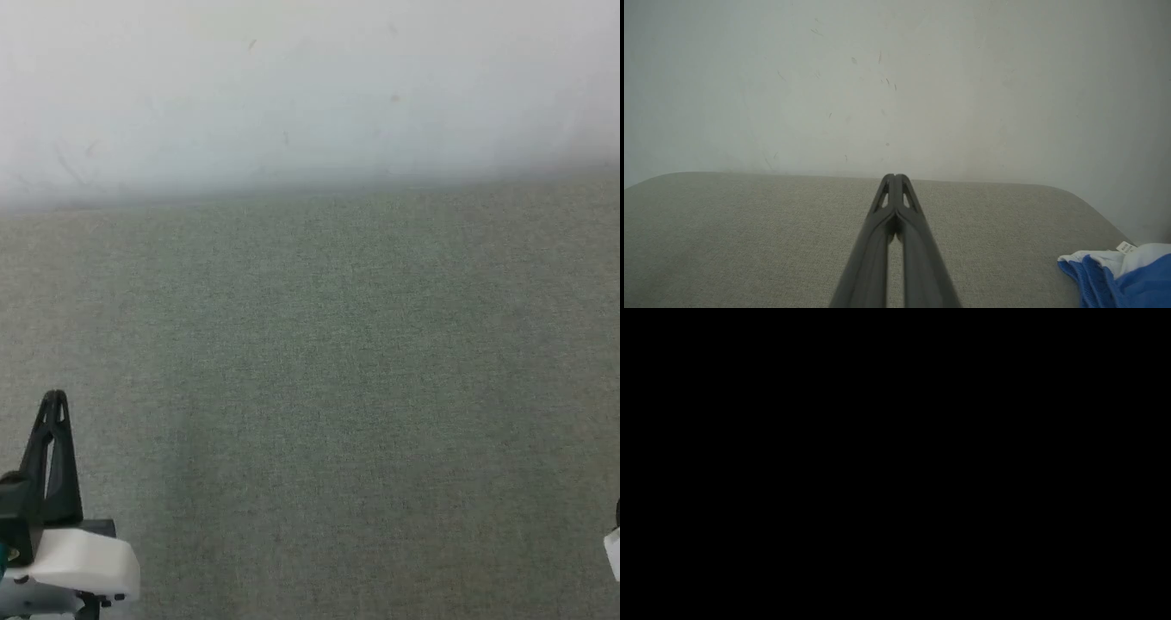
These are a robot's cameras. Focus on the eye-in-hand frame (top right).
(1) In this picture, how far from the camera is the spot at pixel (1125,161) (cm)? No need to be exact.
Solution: 52 cm.
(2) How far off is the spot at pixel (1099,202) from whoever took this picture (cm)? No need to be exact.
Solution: 58 cm.
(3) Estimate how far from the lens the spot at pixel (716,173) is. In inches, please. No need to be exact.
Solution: 21 in.
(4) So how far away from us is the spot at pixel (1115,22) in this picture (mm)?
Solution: 392 mm.
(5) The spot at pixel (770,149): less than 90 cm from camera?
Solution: Yes.
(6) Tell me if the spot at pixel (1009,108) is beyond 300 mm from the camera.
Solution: Yes.
